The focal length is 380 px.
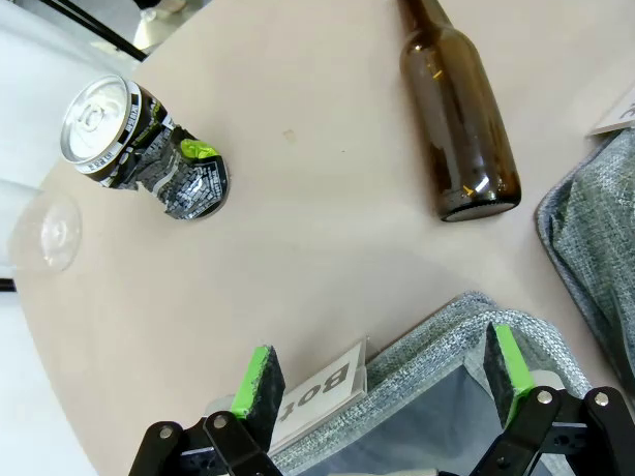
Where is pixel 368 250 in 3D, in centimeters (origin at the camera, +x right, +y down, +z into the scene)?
(3.4, 0.9, 24.9)

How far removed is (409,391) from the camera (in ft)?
0.54

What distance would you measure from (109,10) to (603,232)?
217.9cm

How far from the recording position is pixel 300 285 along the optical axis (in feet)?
0.85

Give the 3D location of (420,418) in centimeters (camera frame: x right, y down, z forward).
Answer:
(6.7, 11.7, 21.9)

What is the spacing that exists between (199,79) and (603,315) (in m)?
0.37

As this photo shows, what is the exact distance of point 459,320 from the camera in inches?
7.81

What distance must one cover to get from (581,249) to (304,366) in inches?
7.66

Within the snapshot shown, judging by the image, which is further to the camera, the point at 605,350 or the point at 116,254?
the point at 116,254

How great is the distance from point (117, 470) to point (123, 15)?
2.13m

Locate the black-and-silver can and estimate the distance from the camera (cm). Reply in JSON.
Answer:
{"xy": [144, 147], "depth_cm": 18.8}

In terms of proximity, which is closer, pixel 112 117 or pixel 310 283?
pixel 112 117

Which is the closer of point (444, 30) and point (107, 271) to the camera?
point (444, 30)

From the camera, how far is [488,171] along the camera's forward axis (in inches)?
7.33

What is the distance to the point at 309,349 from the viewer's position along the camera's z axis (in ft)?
0.83

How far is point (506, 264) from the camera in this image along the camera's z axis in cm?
22.4

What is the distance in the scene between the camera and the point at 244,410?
10.0 centimetres

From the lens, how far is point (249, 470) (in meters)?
0.07
